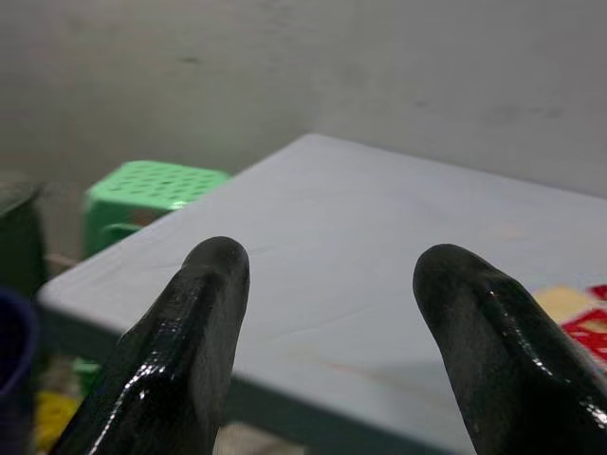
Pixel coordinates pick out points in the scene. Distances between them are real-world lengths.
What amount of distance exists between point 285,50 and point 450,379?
0.91 meters

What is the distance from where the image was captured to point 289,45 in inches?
34.46

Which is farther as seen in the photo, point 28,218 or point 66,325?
point 28,218

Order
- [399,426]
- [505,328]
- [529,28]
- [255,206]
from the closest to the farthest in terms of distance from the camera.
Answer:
[505,328]
[399,426]
[255,206]
[529,28]

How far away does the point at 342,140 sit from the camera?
911mm

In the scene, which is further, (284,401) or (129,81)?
(129,81)

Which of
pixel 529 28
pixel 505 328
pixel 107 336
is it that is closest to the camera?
pixel 505 328

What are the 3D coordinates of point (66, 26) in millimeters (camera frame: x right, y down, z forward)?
(-609, -502, 950)

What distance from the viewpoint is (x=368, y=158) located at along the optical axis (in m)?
0.81

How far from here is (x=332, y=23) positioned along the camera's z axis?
849 mm

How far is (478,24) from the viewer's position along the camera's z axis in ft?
2.76

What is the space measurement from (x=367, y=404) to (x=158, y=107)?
0.97 metres

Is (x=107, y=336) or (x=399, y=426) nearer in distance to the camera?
(x=399, y=426)

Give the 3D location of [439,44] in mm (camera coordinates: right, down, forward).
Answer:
(289, -407, 850)

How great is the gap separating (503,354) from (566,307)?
0.36 metres

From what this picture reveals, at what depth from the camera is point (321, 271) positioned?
0.35 metres

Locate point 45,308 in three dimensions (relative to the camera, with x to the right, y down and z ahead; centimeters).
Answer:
(-18.6, 5.8, 26.7)

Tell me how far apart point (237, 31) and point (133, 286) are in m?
0.77

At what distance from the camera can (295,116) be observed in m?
0.93

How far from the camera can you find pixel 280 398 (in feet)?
0.75

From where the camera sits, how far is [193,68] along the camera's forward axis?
92.9cm

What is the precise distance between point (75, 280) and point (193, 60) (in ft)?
2.56

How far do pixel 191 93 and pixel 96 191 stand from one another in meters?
0.34
